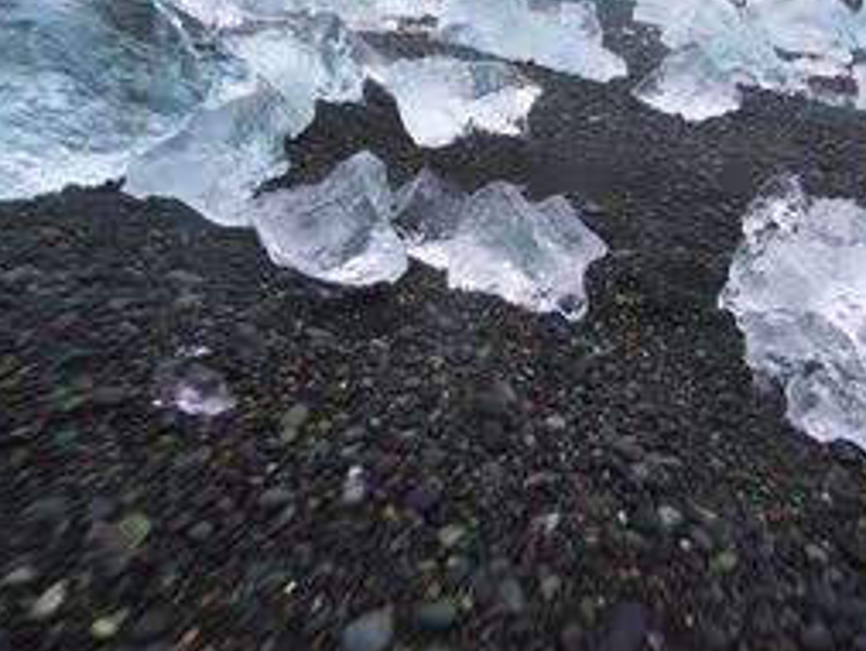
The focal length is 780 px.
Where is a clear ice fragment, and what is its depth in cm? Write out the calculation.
Pixel: (528, 32)
Edge pixels: (439, 8), (624, 63)
Size in pixels = √((624 - 439)² + (63 - 8)²) = 193 px
Actual size ≈ 53.0 cm
Depth = focal length · actual size / size in pixels = 780 · 53.0 / 193 = 214.2 cm
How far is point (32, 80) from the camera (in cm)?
107.5
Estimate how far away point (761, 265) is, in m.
1.003
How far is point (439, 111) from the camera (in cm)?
140.3
